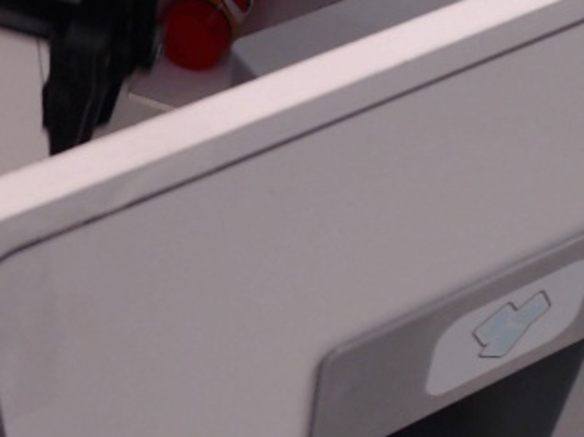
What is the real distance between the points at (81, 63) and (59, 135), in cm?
2.9
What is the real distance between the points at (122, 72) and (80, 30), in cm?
3.4
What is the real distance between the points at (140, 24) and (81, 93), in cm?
2.4
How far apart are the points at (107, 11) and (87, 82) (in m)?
0.019
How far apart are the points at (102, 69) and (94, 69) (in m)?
0.003
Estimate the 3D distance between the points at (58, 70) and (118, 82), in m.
0.031
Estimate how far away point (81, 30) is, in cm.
28.5
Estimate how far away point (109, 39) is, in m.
0.287
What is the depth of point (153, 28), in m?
0.292
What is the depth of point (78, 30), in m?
0.285
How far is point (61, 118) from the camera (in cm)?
30.4
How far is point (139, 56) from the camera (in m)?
0.290
